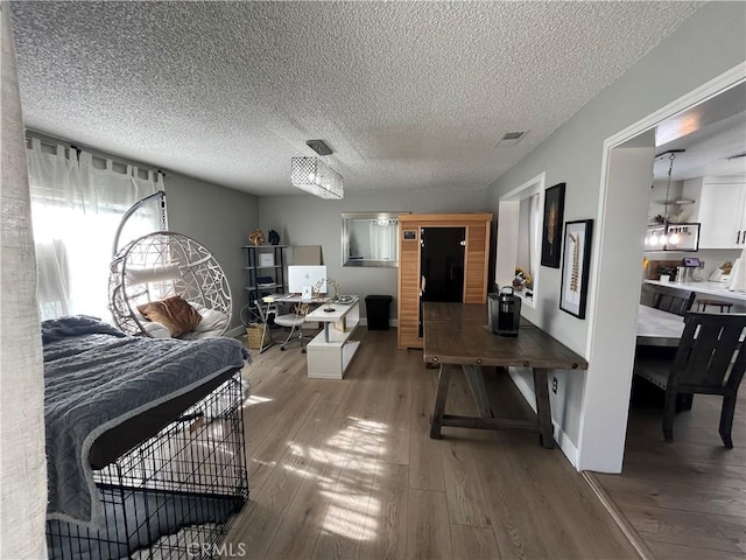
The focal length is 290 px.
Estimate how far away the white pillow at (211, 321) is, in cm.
303.1
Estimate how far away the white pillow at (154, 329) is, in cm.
245.1
